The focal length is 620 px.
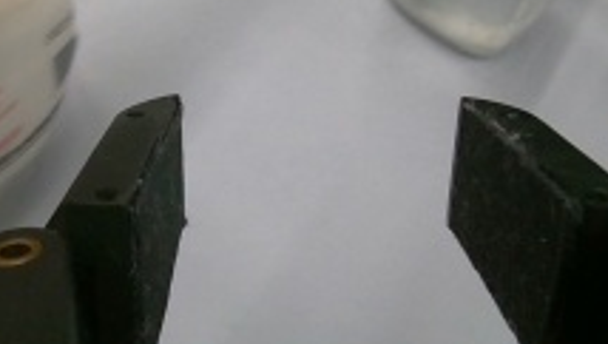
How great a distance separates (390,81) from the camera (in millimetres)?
295

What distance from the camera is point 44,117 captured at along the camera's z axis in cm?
20.7

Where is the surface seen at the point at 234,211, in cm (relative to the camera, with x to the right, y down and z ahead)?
(-2.8, 1.6, 24.7)

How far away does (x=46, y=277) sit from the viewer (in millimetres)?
66

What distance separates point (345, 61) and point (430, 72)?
0.044 meters

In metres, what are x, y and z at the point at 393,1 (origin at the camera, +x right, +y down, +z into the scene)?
(0.045, -0.088, 0.316)

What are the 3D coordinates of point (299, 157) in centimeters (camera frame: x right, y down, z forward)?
(-0.2, -0.6, 26.5)

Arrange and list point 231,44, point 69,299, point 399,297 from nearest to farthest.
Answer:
point 69,299 < point 399,297 < point 231,44

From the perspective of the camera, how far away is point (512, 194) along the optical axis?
90mm

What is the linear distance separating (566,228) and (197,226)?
0.180 metres

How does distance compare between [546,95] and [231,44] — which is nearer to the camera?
[231,44]

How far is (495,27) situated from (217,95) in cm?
13.5

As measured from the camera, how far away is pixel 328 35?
0.296 m

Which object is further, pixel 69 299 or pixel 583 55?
pixel 583 55

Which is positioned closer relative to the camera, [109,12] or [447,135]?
[109,12]

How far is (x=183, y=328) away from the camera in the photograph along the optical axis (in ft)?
0.733

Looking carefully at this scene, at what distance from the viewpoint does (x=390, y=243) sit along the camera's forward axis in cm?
26.1

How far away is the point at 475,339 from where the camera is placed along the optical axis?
255 mm

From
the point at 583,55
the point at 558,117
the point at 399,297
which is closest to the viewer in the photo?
the point at 399,297

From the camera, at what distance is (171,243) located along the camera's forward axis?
9.5cm

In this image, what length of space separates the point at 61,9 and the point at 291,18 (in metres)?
0.134

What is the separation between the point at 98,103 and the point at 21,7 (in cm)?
8.9

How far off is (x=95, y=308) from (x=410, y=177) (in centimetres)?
21.3
